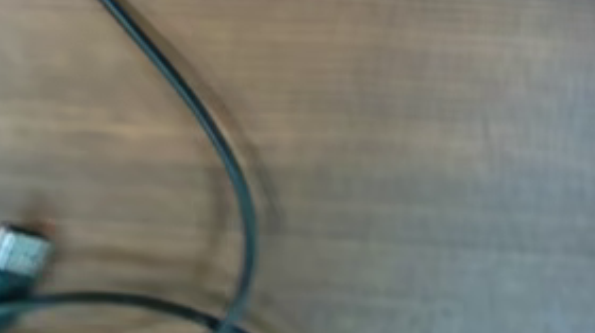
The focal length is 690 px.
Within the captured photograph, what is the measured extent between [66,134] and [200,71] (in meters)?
0.041

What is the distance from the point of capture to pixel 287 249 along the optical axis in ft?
0.665

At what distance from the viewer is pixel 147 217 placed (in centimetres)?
19.3

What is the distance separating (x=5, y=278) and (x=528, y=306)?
154 mm

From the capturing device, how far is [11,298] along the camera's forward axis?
19.1 centimetres

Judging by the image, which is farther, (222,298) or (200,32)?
(222,298)

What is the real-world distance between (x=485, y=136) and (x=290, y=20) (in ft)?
0.213

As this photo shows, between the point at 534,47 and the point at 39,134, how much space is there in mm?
138

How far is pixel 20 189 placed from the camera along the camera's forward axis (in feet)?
0.603

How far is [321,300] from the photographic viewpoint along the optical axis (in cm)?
20.9

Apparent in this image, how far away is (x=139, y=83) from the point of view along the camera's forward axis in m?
0.182

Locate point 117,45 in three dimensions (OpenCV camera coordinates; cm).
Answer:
(-4.8, -3.2, 17.9)

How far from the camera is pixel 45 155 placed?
0.183 meters

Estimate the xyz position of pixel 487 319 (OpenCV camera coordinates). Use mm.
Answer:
(55, 45, 220)

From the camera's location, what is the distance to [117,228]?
0.192 meters

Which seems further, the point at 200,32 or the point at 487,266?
the point at 487,266

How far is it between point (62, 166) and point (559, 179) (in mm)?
141

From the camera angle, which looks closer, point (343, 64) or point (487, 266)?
point (343, 64)

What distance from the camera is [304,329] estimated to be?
21.0 centimetres

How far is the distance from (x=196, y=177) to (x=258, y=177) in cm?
1.7

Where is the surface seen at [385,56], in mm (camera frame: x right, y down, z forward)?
(23, -30, 193)
